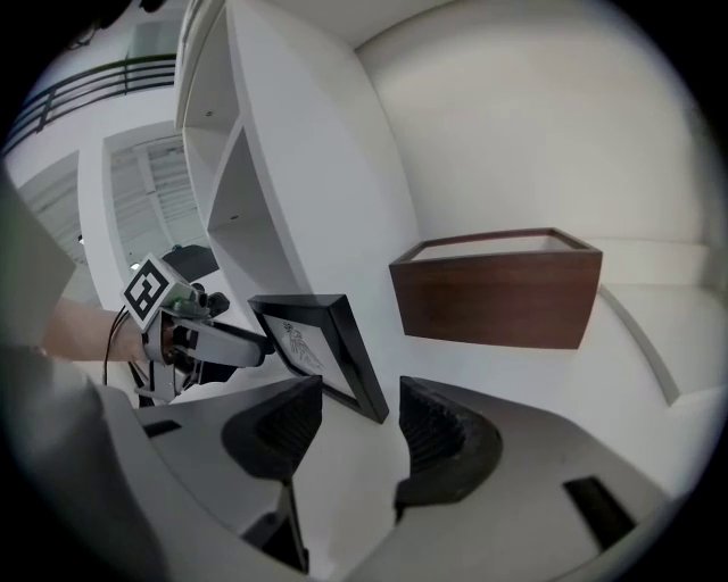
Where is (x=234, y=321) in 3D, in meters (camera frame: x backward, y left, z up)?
(-0.566, 0.474, -0.105)

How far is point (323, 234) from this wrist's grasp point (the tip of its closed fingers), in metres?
0.098

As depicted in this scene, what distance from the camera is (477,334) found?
0.518 ft

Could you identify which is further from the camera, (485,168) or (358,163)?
(485,168)

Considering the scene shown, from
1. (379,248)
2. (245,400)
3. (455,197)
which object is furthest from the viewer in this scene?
(455,197)

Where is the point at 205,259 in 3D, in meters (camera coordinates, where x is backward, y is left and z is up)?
(-0.494, 0.560, 0.123)

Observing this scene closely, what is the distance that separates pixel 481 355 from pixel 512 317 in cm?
4.8

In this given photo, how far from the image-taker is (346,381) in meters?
0.125

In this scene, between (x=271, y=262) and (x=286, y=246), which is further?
(x=271, y=262)

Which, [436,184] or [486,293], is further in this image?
[436,184]

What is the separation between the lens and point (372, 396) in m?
0.111

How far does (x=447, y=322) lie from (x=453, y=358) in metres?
0.039

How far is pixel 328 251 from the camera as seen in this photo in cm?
12.3

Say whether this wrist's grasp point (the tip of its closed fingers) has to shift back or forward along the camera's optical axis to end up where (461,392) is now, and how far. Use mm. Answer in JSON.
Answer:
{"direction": "back", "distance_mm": 40}

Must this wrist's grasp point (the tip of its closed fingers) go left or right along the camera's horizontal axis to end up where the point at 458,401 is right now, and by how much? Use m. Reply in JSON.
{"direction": "right", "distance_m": 0.047}

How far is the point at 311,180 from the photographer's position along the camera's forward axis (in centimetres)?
10.9

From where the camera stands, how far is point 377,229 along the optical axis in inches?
6.77

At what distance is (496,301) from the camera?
133 millimetres

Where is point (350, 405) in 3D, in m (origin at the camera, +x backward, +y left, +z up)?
(-0.136, 0.008, -0.098)

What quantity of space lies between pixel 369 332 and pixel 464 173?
261mm

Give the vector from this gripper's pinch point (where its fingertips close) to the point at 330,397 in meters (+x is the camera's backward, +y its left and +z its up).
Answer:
(-0.051, 0.023, -0.052)

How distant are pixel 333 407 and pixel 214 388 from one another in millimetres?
241

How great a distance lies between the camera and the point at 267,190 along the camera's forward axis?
91mm

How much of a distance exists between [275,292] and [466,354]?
353 mm

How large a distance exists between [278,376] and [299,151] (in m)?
0.256

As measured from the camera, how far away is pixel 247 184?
0.528ft

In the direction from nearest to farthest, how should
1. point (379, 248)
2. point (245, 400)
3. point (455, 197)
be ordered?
point (245, 400)
point (379, 248)
point (455, 197)
